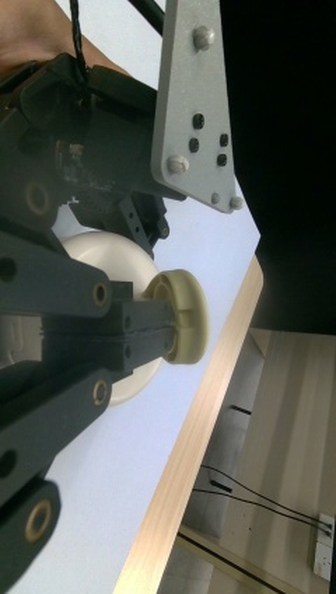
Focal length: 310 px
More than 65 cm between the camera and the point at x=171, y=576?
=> yes
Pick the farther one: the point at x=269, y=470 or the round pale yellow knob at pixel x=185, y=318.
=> the point at x=269, y=470
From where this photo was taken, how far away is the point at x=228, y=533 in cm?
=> 120.5 cm
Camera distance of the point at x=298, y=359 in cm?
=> 150.3 cm
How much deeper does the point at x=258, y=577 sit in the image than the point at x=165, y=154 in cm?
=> 98.4 cm
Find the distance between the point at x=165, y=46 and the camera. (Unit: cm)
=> 7.7 cm
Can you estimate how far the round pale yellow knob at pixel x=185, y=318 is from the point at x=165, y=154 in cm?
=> 5.6 cm
